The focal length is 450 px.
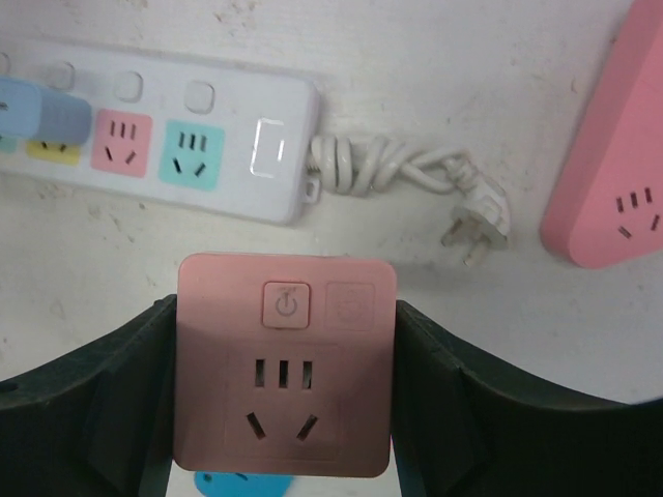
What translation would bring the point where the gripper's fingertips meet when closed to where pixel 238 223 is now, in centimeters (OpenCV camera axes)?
(-4.1, -3.4, 12.4)

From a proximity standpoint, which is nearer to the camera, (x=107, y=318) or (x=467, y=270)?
(x=467, y=270)

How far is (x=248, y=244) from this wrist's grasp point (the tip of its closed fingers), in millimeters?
131

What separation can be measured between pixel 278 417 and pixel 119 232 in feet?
0.688

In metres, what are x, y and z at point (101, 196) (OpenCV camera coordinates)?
(-0.148, -0.034, 0.277)

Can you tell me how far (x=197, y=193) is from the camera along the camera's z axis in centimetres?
24.1

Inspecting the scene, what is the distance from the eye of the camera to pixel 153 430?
4.08 inches

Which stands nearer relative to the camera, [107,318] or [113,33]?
[113,33]

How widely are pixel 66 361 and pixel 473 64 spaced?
0.245 metres

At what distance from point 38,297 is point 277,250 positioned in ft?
0.557

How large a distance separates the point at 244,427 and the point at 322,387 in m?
0.023

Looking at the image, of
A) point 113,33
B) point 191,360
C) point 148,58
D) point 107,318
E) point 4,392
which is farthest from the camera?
point 107,318

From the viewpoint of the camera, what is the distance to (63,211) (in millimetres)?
280

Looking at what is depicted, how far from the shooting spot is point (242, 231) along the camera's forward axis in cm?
27.3

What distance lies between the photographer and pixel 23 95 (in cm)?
20.0

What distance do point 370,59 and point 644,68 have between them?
12.8cm

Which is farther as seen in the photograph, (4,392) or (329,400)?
(329,400)

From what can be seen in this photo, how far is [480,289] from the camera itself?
266 millimetres

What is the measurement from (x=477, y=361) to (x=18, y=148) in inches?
10.80

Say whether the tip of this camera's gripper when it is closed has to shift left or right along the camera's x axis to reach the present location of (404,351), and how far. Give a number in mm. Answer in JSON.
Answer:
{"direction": "right", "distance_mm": 34}

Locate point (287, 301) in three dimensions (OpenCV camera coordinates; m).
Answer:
(-0.012, 0.014, 0.118)

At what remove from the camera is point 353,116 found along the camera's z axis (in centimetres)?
26.0

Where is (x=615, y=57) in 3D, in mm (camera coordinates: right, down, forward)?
(135, -92, 225)

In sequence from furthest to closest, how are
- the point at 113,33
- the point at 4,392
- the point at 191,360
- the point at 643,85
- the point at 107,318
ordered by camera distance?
the point at 107,318
the point at 113,33
the point at 643,85
the point at 191,360
the point at 4,392

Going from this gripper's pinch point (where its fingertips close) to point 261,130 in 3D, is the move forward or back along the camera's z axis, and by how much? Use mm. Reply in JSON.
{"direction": "forward", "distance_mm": 87}

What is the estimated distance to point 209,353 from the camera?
0.117 meters

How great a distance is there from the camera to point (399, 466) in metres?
0.121
